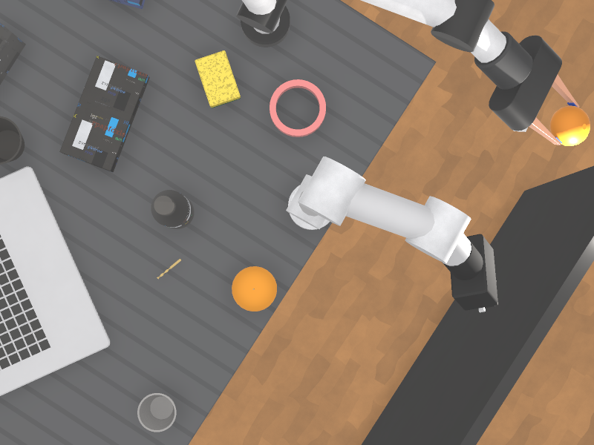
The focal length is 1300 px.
> What's your best estimate of how long the box at [105, 113] is? Answer in m.
0.18
> How wide is the box at [105, 113] from the gripper's point of view? Answer in m.
0.10
> The roll of tape — how wide is it in reality? Answer in m.
0.10
> Looking at this photo, what's the depth of the bottle? Answer in m.
2.05
